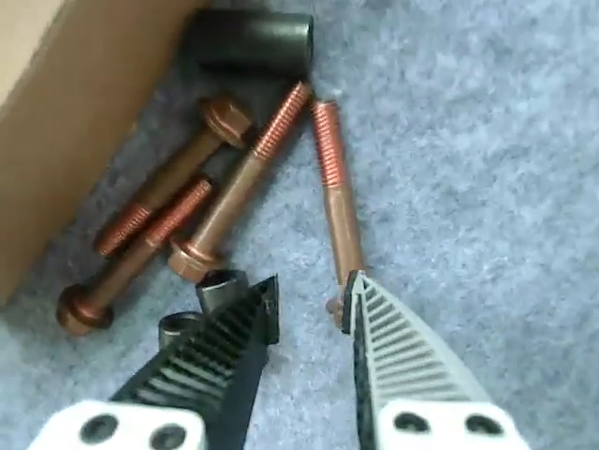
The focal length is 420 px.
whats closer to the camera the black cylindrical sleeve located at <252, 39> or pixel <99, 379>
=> black cylindrical sleeve located at <252, 39>
